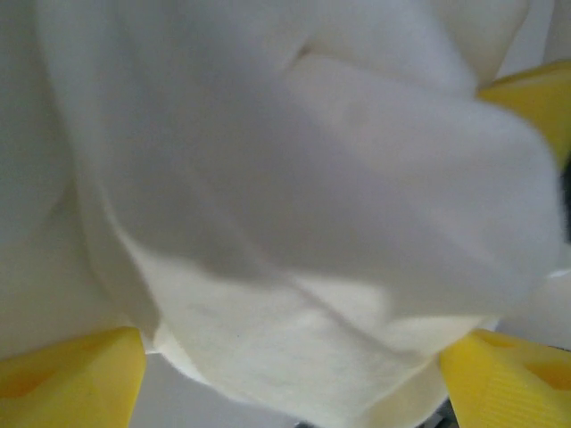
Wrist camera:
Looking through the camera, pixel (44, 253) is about 0.078m away.
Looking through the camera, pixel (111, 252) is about 0.084m away.
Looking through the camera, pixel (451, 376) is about 0.089m away.
